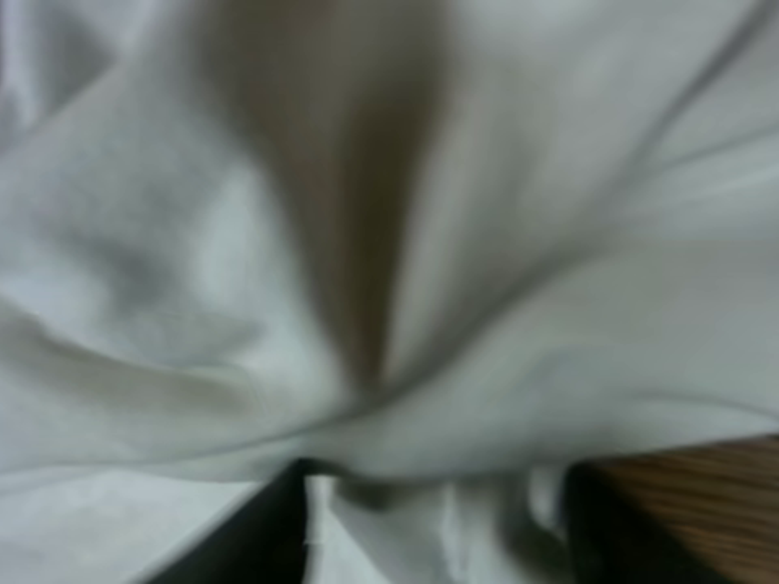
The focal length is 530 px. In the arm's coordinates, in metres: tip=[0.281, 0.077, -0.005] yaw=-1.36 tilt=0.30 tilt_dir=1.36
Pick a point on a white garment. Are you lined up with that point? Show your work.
White garment: pixel (628, 193)
Spot straight below the gripper: (448, 483)
Gap right in the image: about 0.026 m
Gap up in the image: about 0.053 m
Image right, in the arm's axes = (cos(yaw), sin(yaw)) = (cos(-1.36), sin(-1.36)) = (0.209, -0.978)
Image up, in the arm's axes = (-sin(yaw), cos(yaw)) = (0.978, 0.209)
Move = gap right * image right + gap up * image up = 0.026 * (0.209, -0.978) + 0.053 * (0.978, 0.209) = (0.057, -0.014) m
New position = tip + move = (0.281, 0.077) + (0.057, -0.014) = (0.338, 0.063) m
Distance to move = sqrt(0.057^2 + (-0.014)^2) = 0.059 m
Lined up (within 0.02 m)? 0.059 >= 0.02, so no
